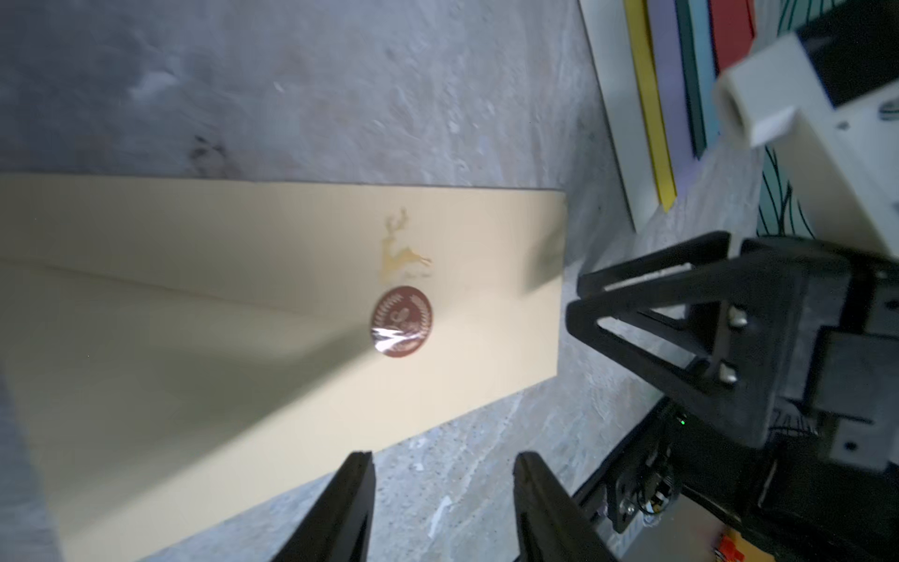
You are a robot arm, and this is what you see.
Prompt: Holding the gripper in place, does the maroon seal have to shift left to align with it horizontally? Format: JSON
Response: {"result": false}

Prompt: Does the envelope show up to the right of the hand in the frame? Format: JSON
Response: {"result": false}

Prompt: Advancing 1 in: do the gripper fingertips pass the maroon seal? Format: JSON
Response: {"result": false}

